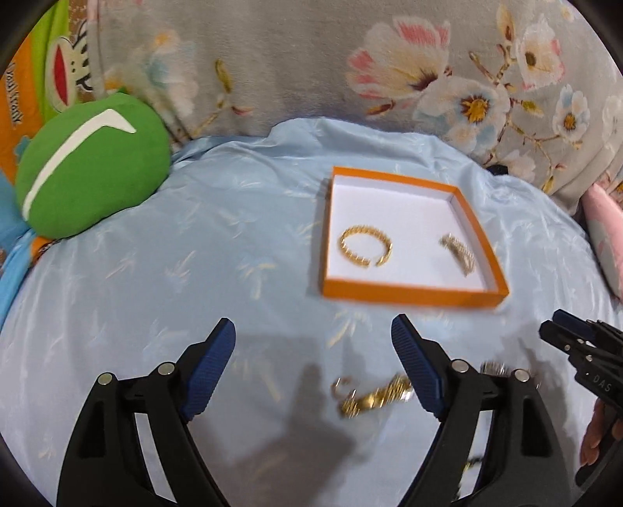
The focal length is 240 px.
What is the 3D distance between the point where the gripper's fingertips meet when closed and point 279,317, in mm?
79

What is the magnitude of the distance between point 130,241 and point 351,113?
42.1 cm

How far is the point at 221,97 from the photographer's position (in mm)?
354

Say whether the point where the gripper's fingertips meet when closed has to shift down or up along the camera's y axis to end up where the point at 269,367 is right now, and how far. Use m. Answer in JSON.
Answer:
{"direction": "down", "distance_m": 0.053}

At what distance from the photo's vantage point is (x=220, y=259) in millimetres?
244

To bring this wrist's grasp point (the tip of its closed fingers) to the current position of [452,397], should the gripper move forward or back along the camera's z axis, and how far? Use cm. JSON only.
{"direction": "back", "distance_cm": 7.3}

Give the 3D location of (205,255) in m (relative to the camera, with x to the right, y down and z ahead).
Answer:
(-0.118, 0.002, 0.247)

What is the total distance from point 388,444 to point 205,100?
54.9 cm

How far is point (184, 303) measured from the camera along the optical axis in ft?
0.665

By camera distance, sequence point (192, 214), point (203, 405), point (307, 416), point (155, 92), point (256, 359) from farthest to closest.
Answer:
point (155, 92)
point (192, 214)
point (256, 359)
point (307, 416)
point (203, 405)

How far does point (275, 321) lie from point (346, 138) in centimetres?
31.9

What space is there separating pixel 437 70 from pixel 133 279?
21.65 inches

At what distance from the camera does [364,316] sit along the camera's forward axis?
0.206 metres

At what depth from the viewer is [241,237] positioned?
266 mm

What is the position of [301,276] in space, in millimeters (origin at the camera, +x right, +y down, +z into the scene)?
(-10, 23, 235)

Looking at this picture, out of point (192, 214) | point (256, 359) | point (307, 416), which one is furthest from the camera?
point (192, 214)

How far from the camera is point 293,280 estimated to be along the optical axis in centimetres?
23.1

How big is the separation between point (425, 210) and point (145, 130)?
1.671 ft

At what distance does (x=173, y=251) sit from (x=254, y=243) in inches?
3.94

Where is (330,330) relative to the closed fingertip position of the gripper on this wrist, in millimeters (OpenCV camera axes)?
(16, 30, 64)

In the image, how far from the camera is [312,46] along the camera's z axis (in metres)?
0.282

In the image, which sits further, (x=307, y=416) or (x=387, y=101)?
(x=387, y=101)

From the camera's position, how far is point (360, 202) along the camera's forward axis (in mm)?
327

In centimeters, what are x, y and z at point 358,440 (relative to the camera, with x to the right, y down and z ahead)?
(3.3, 13.1, 12.9)

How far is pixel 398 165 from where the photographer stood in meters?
0.376

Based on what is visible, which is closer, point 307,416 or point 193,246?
point 307,416
